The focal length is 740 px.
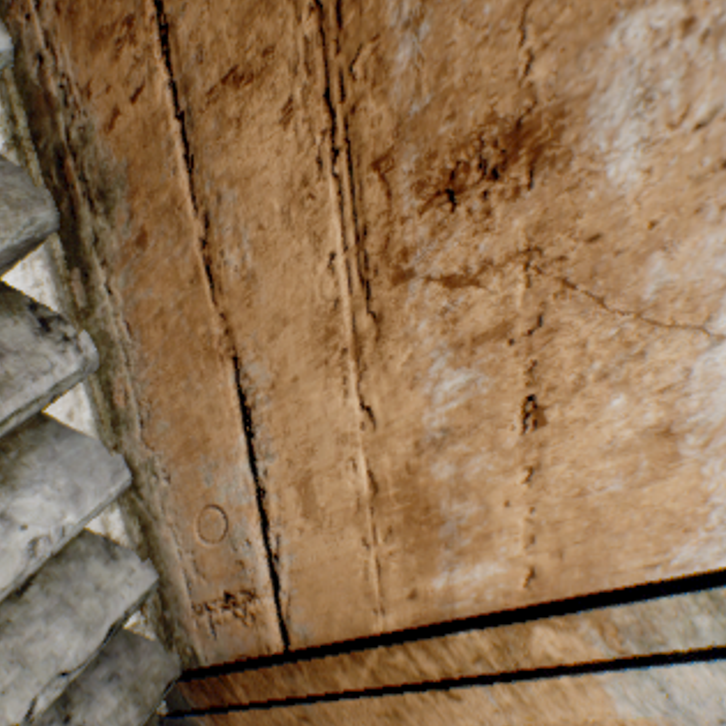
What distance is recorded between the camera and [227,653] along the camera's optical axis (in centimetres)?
178

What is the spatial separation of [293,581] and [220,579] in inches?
8.6

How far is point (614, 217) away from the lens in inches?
35.0

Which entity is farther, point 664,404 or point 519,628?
point 519,628

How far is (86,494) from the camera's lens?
4.97 feet

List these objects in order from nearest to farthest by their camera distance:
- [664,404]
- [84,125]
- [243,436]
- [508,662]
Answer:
[664,404] < [84,125] < [508,662] < [243,436]

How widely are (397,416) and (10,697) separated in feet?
3.21

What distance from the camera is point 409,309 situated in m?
1.08

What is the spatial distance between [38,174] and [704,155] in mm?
1072

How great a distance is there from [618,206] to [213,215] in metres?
0.60

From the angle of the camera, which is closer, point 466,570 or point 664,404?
point 664,404

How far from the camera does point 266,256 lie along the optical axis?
1.15 m

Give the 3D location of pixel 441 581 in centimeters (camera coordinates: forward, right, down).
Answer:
(132, 13, 37)

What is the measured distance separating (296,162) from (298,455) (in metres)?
0.54

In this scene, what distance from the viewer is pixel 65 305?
1.41 metres

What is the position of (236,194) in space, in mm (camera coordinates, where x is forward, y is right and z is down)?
(1113, -201, -263)

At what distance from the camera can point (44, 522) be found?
1.43m

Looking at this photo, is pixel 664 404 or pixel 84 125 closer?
pixel 664 404

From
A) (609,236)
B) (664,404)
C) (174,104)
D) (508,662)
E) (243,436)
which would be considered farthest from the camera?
(243,436)

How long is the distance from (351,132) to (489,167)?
193 millimetres

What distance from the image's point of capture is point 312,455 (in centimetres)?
132

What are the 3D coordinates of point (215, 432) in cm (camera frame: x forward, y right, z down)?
(141, -29, 13)

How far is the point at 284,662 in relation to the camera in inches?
63.5
